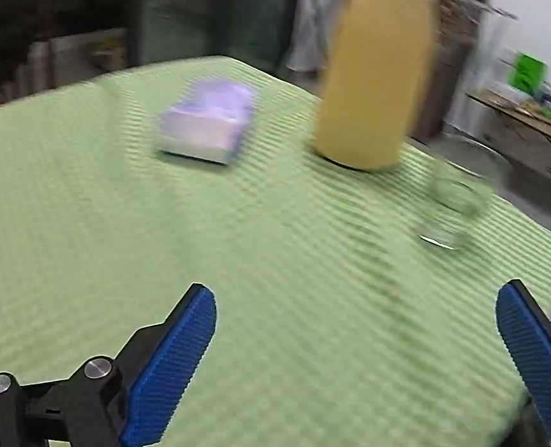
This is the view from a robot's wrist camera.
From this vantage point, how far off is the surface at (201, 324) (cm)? It's 11.1 centimeters away.
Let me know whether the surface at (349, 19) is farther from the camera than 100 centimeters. nope
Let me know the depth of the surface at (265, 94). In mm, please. It's roughly 685 millimeters from the lens.
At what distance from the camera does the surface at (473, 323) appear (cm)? About 33.0 centimeters.
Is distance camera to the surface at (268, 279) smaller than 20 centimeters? nope
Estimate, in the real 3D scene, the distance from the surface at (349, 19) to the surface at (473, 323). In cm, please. About 37.6 centimeters, straight-line.
